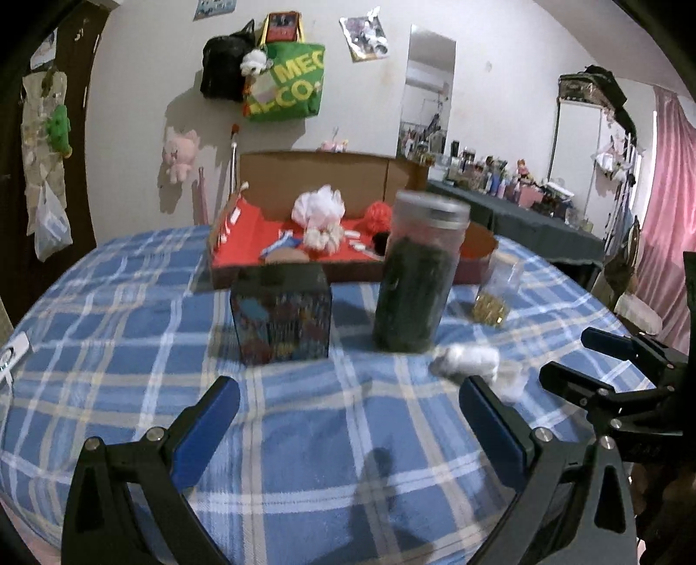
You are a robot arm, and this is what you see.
Pixel [389, 280] sits twenty centimetres from the camera.
The plaid tablecloth @ [130, 348] sits eighteen centimetres from the camera.
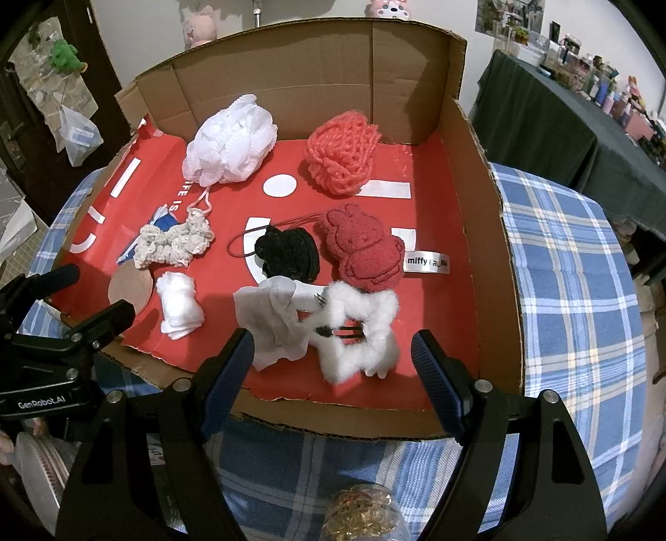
Pixel [333, 284] sits sixteen centimetres from the camera.
The red-lined cardboard box @ [478, 250] sits thirteen centimetres from the camera.
